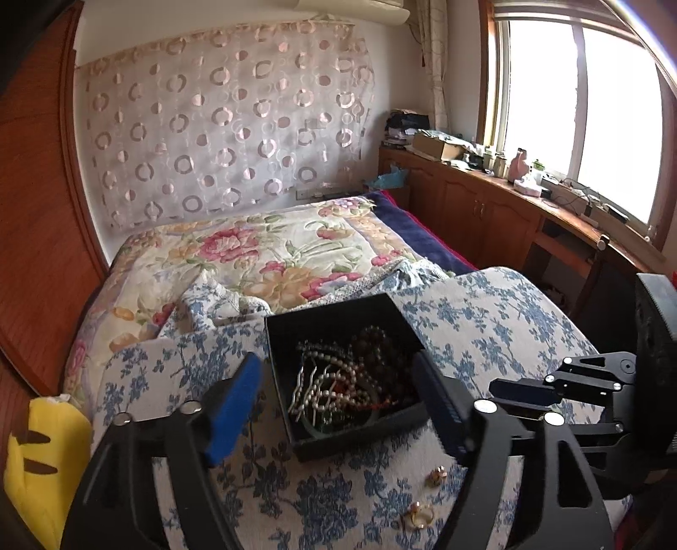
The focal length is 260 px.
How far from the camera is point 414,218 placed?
48.94 inches

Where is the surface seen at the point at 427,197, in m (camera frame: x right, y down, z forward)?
(0.633, -0.640, 1.689)

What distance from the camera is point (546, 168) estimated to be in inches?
43.23

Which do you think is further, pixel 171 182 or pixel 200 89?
pixel 171 182

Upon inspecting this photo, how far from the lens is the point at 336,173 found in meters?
2.00

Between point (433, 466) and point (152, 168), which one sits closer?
point (433, 466)

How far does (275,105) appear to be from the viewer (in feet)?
4.97

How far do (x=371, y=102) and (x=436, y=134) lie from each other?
2.099 feet

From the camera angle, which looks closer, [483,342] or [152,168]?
[483,342]

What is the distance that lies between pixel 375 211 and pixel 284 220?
47.4 centimetres

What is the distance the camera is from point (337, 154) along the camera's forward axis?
190.4cm

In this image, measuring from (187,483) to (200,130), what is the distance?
201.3 cm

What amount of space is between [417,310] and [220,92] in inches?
75.68

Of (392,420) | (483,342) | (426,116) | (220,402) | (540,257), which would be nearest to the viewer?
(220,402)

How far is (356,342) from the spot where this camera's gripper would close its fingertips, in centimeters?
12.1

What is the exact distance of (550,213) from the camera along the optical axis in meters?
0.89

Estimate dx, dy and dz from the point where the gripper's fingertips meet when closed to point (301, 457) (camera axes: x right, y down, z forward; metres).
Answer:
(-0.027, 0.094, 0.037)

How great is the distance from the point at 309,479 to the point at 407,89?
2.54m

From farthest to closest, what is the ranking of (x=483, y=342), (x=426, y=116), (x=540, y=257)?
(x=426, y=116)
(x=540, y=257)
(x=483, y=342)

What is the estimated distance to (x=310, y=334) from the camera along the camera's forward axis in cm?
26.0

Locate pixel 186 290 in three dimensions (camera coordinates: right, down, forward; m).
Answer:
(-0.486, 0.010, 0.737)

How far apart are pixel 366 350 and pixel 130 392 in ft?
0.90

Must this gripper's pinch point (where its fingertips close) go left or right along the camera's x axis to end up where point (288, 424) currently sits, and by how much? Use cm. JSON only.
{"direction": "left", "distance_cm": 3.3}

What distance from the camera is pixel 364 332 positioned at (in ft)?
0.84

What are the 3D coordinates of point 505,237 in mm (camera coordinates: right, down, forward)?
(918, -274, 1197)

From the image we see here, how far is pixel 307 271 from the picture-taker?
2.844 ft

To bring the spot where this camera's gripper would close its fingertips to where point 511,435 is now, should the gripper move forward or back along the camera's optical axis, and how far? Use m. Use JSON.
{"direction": "back", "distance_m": 0.077}
